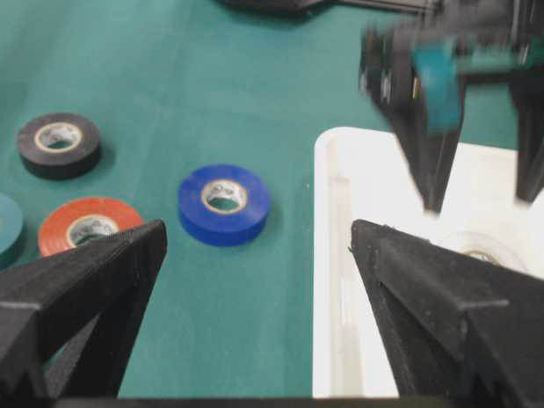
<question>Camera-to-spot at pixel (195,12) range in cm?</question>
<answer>65.8cm from the camera.</answer>
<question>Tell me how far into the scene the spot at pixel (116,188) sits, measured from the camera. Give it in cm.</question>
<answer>Estimated at 45.9cm.</answer>
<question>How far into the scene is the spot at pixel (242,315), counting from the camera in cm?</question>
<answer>About 39.4cm.</answer>
